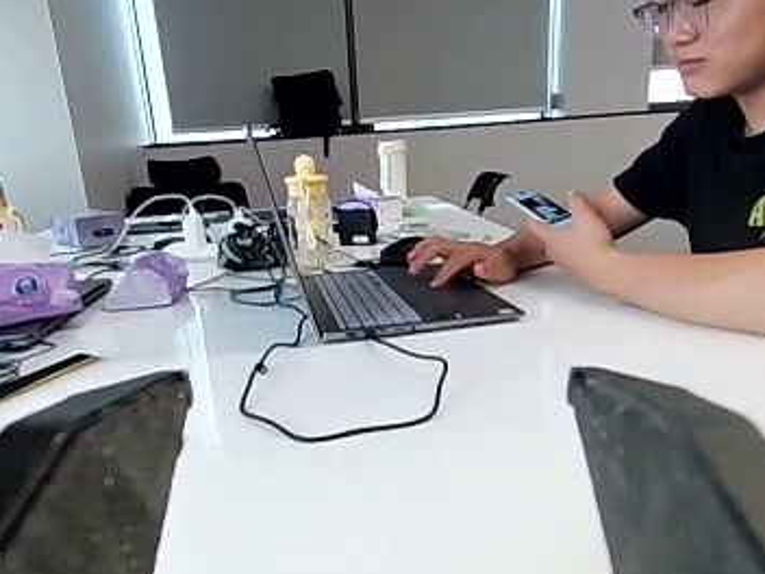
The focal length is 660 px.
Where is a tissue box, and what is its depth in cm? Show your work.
Location: (7, 294)
Edge pixels: (10, 264), (22, 322)
Apparent size = √((22 − 10)² + (322 − 264)²) = 59 px
Physical size ≈ 6.7 cm
Distance from the camera = focal length × physical size ÷ apparent size = 660 × 6.7 ÷ 59 = 74.9 cm
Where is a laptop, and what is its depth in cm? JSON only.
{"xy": [355, 301], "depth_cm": 83.4}
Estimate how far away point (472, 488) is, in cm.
41.0
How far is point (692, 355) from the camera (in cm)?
60.9
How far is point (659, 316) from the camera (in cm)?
73.2
